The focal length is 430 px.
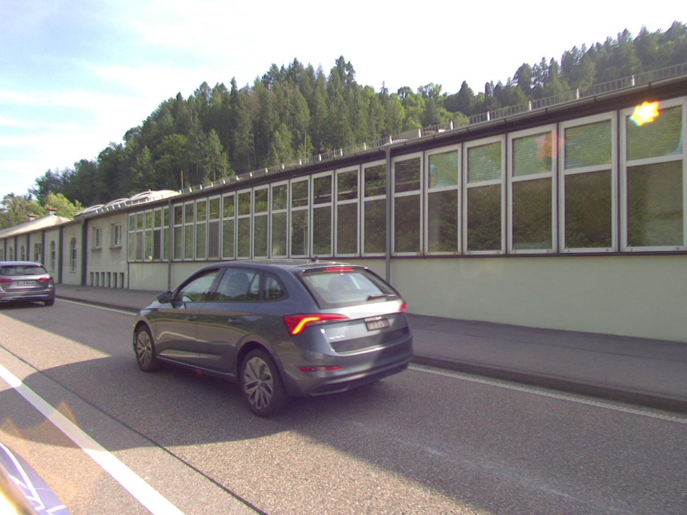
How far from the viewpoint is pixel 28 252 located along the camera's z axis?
3788cm

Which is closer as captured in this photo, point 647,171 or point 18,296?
point 647,171

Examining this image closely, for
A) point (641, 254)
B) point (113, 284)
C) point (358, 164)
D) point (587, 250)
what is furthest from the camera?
point (113, 284)

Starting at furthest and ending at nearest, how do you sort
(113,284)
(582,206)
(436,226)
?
(113,284)
(436,226)
(582,206)

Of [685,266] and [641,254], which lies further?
[641,254]

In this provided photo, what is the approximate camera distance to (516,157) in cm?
861

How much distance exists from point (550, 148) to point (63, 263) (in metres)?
32.3

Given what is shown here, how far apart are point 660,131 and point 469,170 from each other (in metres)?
3.45

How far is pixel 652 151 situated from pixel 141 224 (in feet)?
73.6

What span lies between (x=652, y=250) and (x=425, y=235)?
5.62m

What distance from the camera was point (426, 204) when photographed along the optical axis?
9.91 m

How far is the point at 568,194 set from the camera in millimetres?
7775

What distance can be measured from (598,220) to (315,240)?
761cm

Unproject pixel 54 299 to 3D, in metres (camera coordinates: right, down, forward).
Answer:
(-8.84, 1.25, 13.79)

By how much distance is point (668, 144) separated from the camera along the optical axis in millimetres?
6734

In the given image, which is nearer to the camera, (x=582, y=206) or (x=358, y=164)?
(x=582, y=206)

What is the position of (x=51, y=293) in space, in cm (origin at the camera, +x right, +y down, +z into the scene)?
(-892, 107, 1375)

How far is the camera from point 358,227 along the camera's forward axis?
447 inches

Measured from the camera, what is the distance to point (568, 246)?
7.73m

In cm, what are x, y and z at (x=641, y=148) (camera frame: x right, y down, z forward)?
(501, -178, 703)

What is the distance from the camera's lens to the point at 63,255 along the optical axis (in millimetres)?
30689

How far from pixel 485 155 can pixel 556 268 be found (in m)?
2.71

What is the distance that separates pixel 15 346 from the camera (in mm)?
7747
